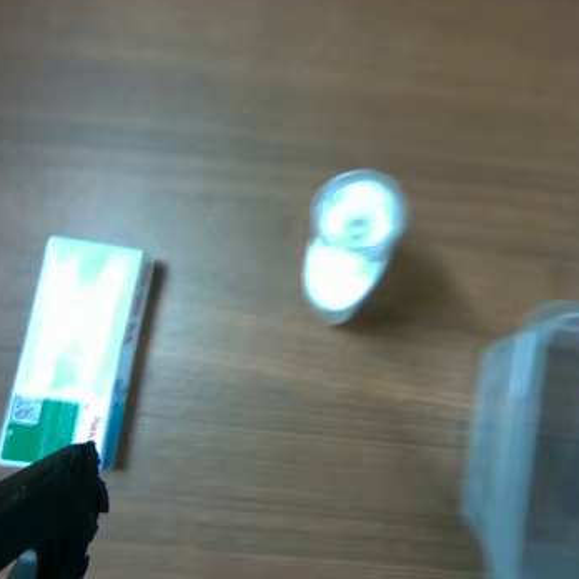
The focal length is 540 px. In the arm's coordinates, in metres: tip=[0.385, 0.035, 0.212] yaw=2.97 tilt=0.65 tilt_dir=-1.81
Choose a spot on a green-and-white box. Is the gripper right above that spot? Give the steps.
Green-and-white box: pixel (80, 345)
Where the gripper would land: (340, 409)
Offset right in the picture ≈ -0.141 m
Offset up in the picture ≈ 0.033 m
Picture right, in the arm's axes = (cos(yaw), sin(yaw)) = (cos(2.97), sin(2.97)) = (-0.985, 0.171)
Picture up, in the arm's axes = (-sin(yaw), cos(yaw)) = (-0.171, -0.985)
Move = offset right × picture right + offset up × picture up = -0.141 × (-0.985, 0.171) + 0.033 × (-0.171, -0.985) = (0.133, -0.057) m
New position = tip + move = (0.385, 0.035) + (0.133, -0.057) = (0.518, -0.022) m
Length of the move = √(0.133² + (-0.057)²) = 0.145 m
Lined up (within 0.02 m)? 0.145 ≥ 0.02, so no
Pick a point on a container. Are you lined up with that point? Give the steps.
Container: pixel (553, 413)
Where the gripper would land: (340, 409)
Offset right in the picture ≈ 0.126 m
Offset up in the picture ≈ -0.001 m
Picture right, in the arm's axes = (cos(yaw), sin(yaw)) = (cos(2.97), sin(2.97)) = (-0.985, 0.171)
Picture up, in the arm's axes = (-sin(yaw), cos(yaw)) = (-0.171, -0.985)
Move = offset right × picture right + offset up × picture up = 0.126 × (-0.985, 0.171) + (-0.001) × (-0.171, -0.985) = (-0.124, 0.023) m
New position = tip + move = (0.385, 0.035) + (-0.124, 0.023) = (0.261, 0.058) m
Length of the move = √((-0.124)² + 0.023²) = 0.126 m
Lined up (within 0.02 m)? 0.126 ≥ 0.02, so no
